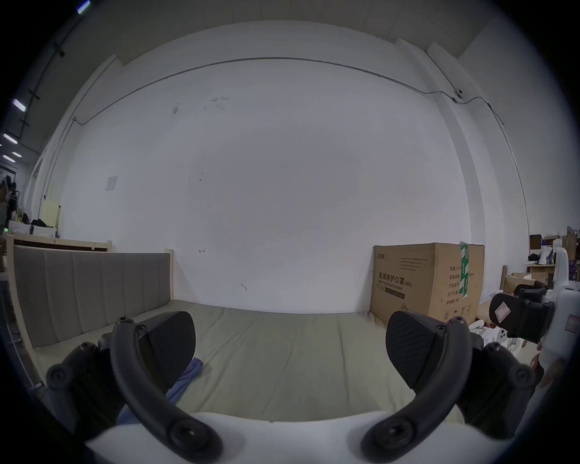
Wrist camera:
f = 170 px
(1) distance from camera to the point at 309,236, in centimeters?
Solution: Roughly 117.9 cm from the viewpoint.
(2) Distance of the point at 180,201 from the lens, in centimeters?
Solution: Its depth is about 116.9 cm.
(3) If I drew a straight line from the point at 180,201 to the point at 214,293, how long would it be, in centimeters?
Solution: Estimated: 76.1 cm.
